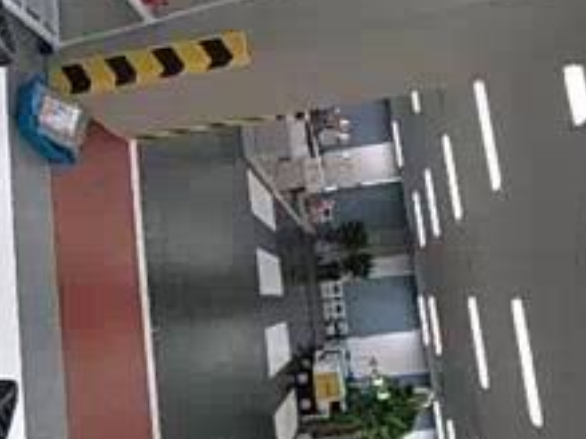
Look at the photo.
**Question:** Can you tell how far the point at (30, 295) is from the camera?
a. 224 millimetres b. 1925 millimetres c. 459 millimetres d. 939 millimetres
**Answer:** b. 1925 millimetres

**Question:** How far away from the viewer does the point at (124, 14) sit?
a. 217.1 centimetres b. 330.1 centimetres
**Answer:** a. 217.1 centimetres

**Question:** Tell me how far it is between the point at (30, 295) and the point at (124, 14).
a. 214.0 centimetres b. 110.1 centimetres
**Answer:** b. 110.1 centimetres

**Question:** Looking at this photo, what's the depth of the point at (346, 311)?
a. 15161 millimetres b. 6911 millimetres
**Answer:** a. 15161 millimetres

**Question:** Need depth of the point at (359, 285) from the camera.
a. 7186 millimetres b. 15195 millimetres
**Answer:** b. 15195 millimetres

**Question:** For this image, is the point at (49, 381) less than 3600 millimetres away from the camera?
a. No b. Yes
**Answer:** b. Yes

